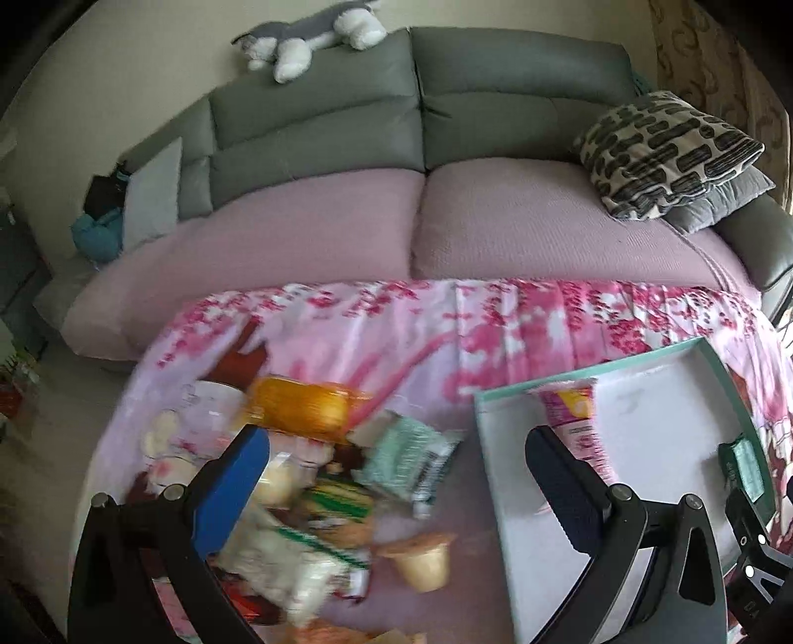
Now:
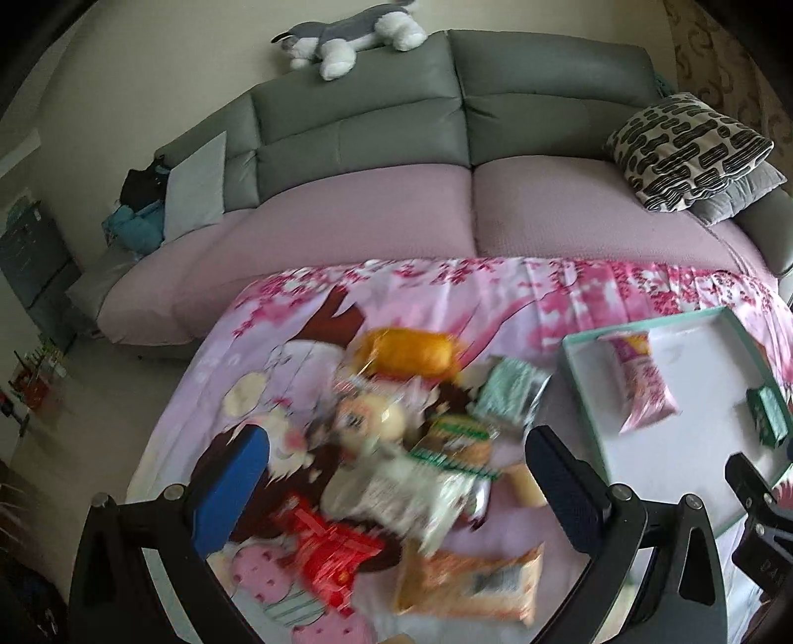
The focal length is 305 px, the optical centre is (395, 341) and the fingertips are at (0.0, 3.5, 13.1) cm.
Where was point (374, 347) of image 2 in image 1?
[260, 400]
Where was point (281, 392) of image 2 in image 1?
[188, 436]
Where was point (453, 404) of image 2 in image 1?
[346, 466]
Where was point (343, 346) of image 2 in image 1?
[242, 390]
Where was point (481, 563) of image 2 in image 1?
[357, 639]
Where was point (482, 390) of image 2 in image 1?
[373, 454]
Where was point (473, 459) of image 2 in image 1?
[343, 541]
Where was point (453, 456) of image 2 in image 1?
[320, 537]
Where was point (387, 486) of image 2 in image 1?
[256, 555]
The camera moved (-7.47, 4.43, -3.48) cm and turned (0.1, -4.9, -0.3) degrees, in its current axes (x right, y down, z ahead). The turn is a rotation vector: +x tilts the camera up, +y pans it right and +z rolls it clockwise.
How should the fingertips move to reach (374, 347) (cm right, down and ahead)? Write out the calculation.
Match in image 1: (260, 400)
Lens distortion: too large to triangulate
Depth ≈ 27.7 cm
Right of the camera = (x − centre x) × depth / focal length = (374 − 395) × 27.7 / 305 = -1.9 cm
Down from the camera = (y − centre y) × depth / focal length = (347 − 341) × 27.7 / 305 = 0.5 cm
Offset = (right, down, depth) − fingertips = (-1.9, 0.5, 27.7) − (0.0, 3.5, 13.1) = (-1.9, -3.0, 14.6) cm
Would closing now pinch that exact spot? no
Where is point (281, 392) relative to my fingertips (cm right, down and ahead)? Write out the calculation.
Match in image 1: (188, 436)
Lens distortion: too large to triangulate
Depth ≈ 30.8 cm
Right of the camera ≈ -12.2 cm
Down from the camera ≈ 5.5 cm
Offset = (right, down, depth) − fingertips = (-12.2, 5.5, 30.8) − (0.0, 3.5, 13.1) = (-12.2, 2.0, 17.7) cm
Would closing now pinch that exact spot? no
